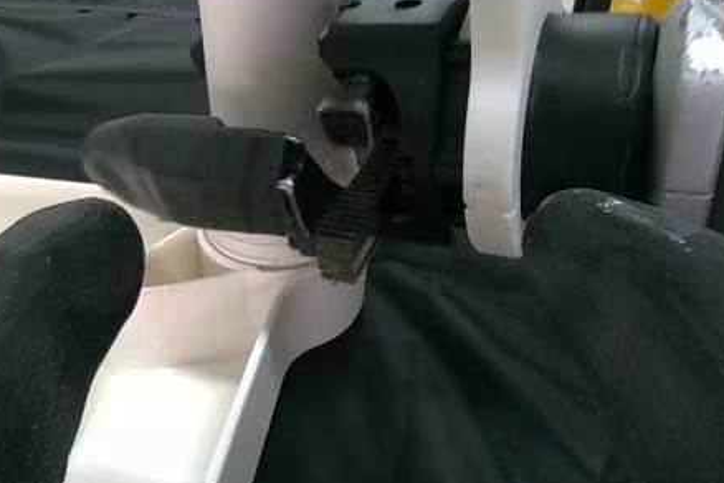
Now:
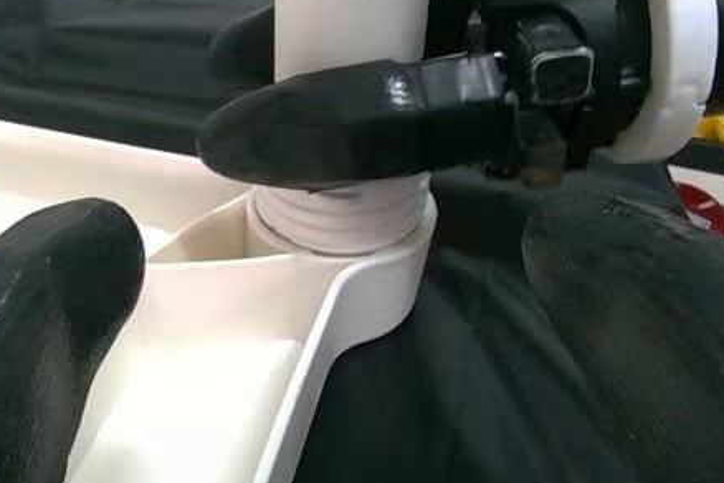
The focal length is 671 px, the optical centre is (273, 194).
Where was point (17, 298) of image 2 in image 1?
on the gripper
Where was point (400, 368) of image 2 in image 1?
[353, 380]
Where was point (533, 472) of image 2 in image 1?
[476, 468]
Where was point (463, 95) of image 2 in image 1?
moved
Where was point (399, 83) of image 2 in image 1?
moved
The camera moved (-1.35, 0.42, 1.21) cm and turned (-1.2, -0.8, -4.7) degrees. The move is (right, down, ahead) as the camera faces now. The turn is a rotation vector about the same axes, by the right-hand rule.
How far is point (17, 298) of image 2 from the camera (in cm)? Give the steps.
In image 1: it moves with the camera, so can't triangulate
Estimated depth ≈ 6.7 cm
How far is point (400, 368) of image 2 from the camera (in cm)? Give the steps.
In image 1: (353, 380)
Lens distortion: small
Corrected for the turn = (353, 380) rotated by (1.2, 0.8, 4.7) degrees = (347, 372)
Parallax in x = 347 - 400 = -53 px
Pixels from centre = 347 - 273 = 74 px
Depth = (focal length * move right - pixels from centre * move ahead) / parallax = (671 * (-1.35) - 74 * 1.21) / (-53) = (-905.85 - 89.54) / (-53) = -995.39 / (-53) = 18.8 cm
